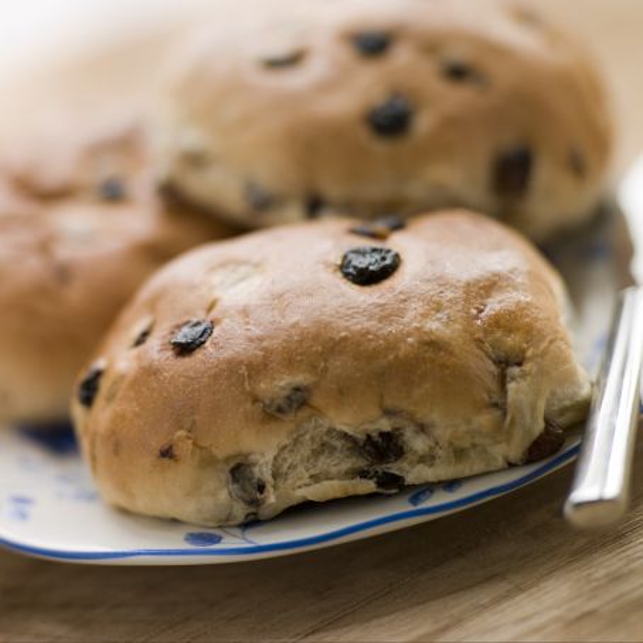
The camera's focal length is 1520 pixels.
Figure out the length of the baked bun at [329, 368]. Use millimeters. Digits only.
90
